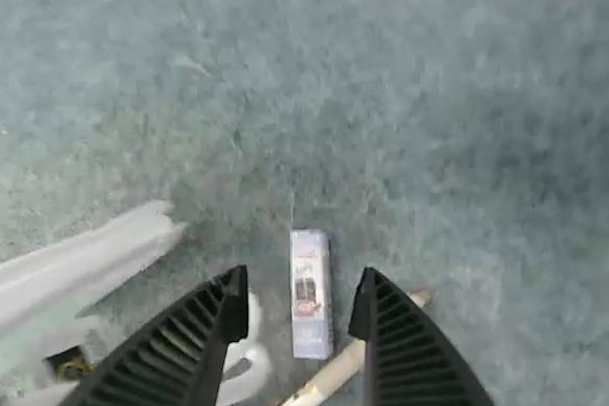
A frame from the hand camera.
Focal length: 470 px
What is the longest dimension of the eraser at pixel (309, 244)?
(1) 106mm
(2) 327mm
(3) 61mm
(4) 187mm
(3) 61mm
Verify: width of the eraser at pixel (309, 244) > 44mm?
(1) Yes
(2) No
(2) No
